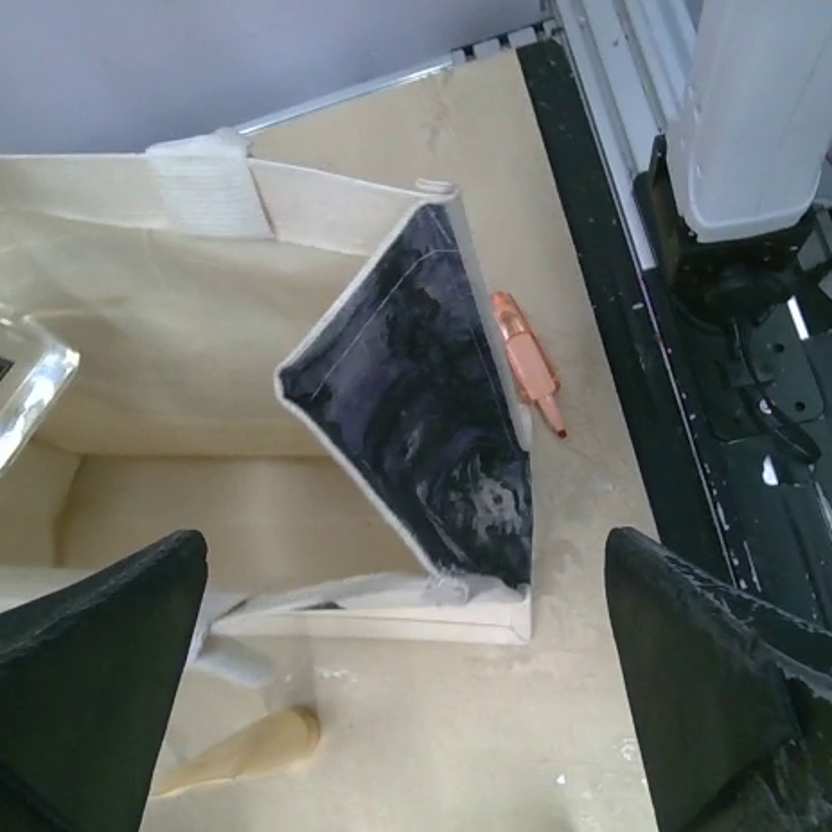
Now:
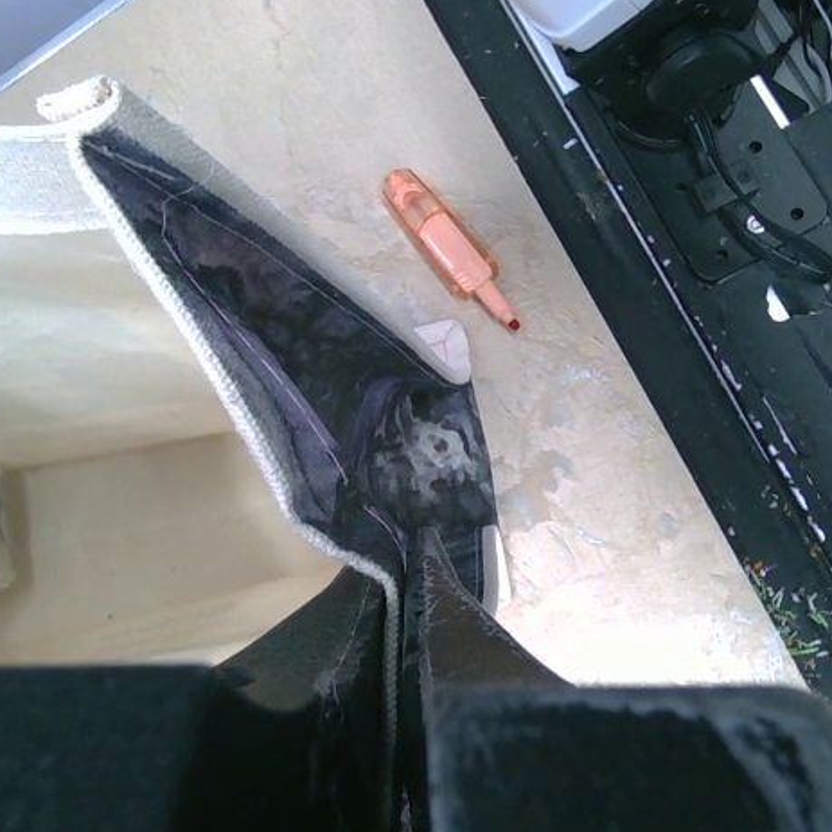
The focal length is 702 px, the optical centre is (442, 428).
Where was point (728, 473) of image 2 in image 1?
hidden
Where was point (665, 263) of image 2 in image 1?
[691, 417]
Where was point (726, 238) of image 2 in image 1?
[742, 410]
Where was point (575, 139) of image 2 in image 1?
[643, 304]
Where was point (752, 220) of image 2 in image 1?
[763, 402]
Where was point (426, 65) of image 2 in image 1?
[542, 219]
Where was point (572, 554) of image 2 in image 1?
[564, 627]
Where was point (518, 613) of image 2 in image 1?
[508, 665]
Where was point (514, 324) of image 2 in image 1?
[562, 433]
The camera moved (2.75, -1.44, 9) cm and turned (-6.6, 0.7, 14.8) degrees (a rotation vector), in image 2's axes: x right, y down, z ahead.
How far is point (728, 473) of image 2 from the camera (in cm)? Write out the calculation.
Same point in image 1: hidden, so can't triangulate
Depth by eye ≈ 36.5 cm
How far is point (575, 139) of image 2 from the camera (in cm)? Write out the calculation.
Same point in image 1: (643, 304)
Lens distortion: small
With the camera's turn undone = (643, 304) rotated by (6.6, -0.7, -14.8) degrees = (590, 172)
Disparity in y = 172 - 139 = 33 px
Pixels from centre = 172 - 428 = -256 px
Depth = (focal length * move down - pixels from centre * move ahead) / disparity = (702 * (-1.44) - (-256) * 9) / 33 = (-1010.88 - (-2304)) / 33 = 1293.12 / 33 = 39.2 cm
